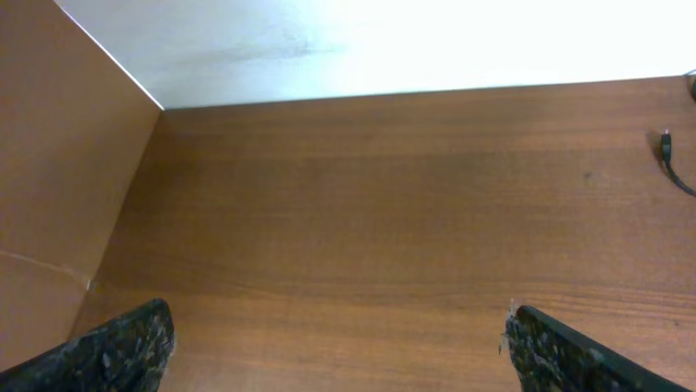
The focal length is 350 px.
Input: Which one is closer to the lens, point [562, 61] or point [196, 81], in this image? Tell me briefly.
Output: Point [562, 61].
Input: Distance of the brown side panel near [54, 196] from the lens? Tell me briefly.
Output: Roughly 60.0 centimeters.
Input: which one closer to camera, point [143, 268] or point [156, 99]? Tell me briefly.
Output: That would be point [143, 268].
Input: The brown side panel near [54, 196] to point [196, 81], how far? Tell me briefly.
Output: Around 34.1 centimeters.
Input: Find the distance between point [611, 48] and the camera. Tell me briefly.
Output: Depth: 58.8 centimeters.
Input: Find the distance between point [48, 342] and the camera. Tell me briefly.
Output: I'd say 58.6 centimeters.
